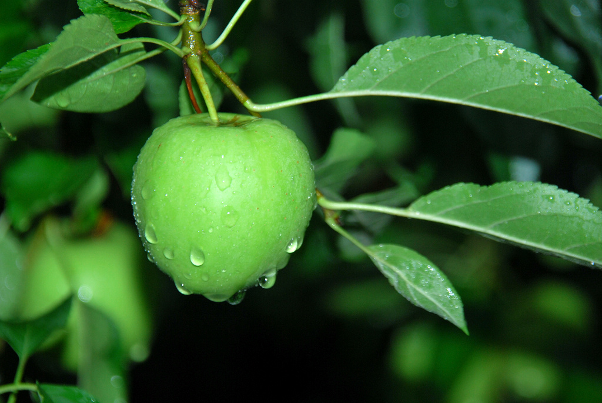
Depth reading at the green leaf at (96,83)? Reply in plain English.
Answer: That's 28.4 centimetres.
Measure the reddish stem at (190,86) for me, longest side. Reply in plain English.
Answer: That's around 2.2 centimetres.
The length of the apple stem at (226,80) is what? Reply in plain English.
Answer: 3.3 centimetres end to end.
